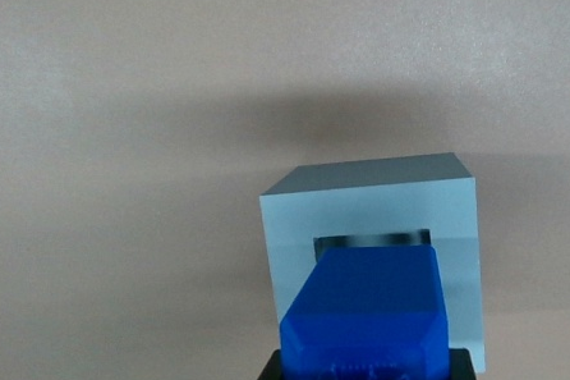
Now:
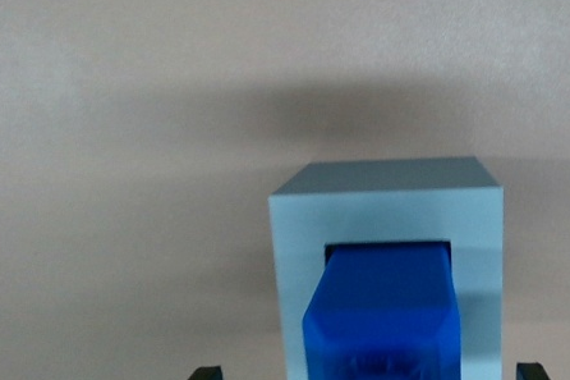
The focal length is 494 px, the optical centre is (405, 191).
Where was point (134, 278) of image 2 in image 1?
[126, 276]
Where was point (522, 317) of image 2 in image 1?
[495, 303]
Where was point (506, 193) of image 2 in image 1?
[478, 188]
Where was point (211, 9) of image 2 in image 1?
[198, 18]
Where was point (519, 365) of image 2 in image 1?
on the gripper
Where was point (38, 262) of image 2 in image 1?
[30, 263]
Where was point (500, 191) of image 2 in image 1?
[473, 184]
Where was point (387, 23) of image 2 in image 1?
[366, 31]
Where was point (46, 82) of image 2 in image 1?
[36, 88]
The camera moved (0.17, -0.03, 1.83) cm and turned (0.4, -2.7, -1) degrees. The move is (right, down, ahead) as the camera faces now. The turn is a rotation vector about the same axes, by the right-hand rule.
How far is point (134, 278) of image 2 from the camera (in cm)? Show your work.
In image 1: (126, 276)
Lens distortion: small
With the camera's turn undone = (126, 276) rotated by (-0.4, 2.7, 1) degrees = (154, 273)
Disparity in x = 154 − 134 = 20 px
Pixels from centre = 154 − 405 = -251 px
Depth = (focal length × move right − pixels from centre × move ahead) ÷ disparity = (494 × 0.17 − (-251) × 1.83) ÷ 20 = (83.98 − (-459.33)) ÷ 20 = 543.31 ÷ 20 = 27.2 cm
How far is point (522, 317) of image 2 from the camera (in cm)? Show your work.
In image 1: (495, 303)
Lens distortion: small
With the camera's turn undone = (495, 303) rotated by (-0.4, 2.7, 1) degrees = (517, 310)
Disparity in y = 310 − 317 = -7 px, too small to triangulate
Depth ≈ 28.1 cm
